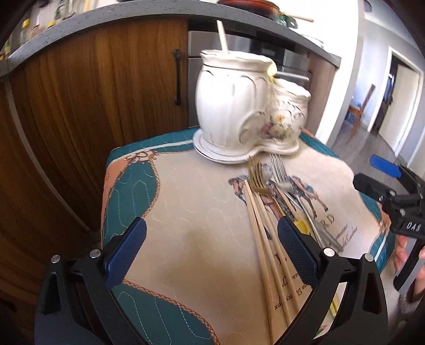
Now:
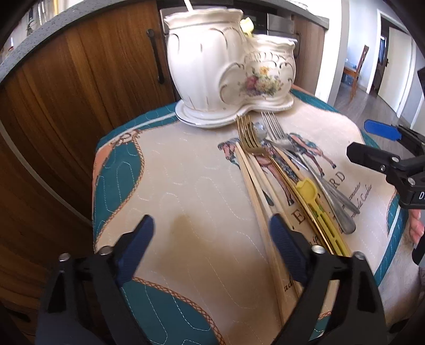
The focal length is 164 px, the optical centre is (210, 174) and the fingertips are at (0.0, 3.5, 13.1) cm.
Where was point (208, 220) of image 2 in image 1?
[216, 246]
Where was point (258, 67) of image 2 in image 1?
[276, 114]
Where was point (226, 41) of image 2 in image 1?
[255, 90]
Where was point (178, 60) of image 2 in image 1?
[208, 98]
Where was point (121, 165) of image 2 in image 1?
[137, 183]
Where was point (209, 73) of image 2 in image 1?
[234, 116]
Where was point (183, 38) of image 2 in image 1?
[217, 78]
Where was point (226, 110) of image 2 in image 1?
[241, 149]
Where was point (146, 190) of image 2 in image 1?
[160, 212]
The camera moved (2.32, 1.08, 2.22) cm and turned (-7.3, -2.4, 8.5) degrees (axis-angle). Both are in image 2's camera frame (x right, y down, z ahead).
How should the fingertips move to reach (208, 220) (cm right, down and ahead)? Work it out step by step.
Same point in image 1: (216, 246)
Lens distortion: small
With the camera's turn undone = (216, 246) rotated by (7.3, 2.4, -8.5) degrees = (231, 220)
Shift in x = 231 − 208 = 23 px
Pixels from centre = 231 − 210 = 21 px
Depth = (focal length × move right − pixels from centre × move ahead) ÷ shift = (164 × 2.32 − 21 × 2.22) ÷ 23 = (380.48 − 46.62) ÷ 23 = 333.86 ÷ 23 = 14.5 cm
Right of the camera = (x − centre x) × depth ÷ focal length = (208 − 210) × 14.5 ÷ 164 = -0.2 cm
Down from the camera = (y − centre y) × depth ÷ focal length = (220 − 174) × 14.5 ÷ 164 = 4.1 cm
From the fingertips = (right, down, depth) − fingertips = (-0.2, 4.1, 14.5) − (0.0, 3.5, 13.1) = (-0.2, 0.6, 1.4) cm
Between the fingers? maybe
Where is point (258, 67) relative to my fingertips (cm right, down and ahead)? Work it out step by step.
Same point in image 1: (276, 114)
Lens distortion: too large to triangulate
Estimated depth ≈ 15.4 cm
Right of the camera ≈ 5.6 cm
Down from the camera ≈ -12.4 cm
From the fingertips = (right, down, depth) − fingertips = (5.6, -12.4, 15.4) − (0.0, 3.5, 13.1) = (5.6, -15.9, 2.3) cm
Between the fingers? no
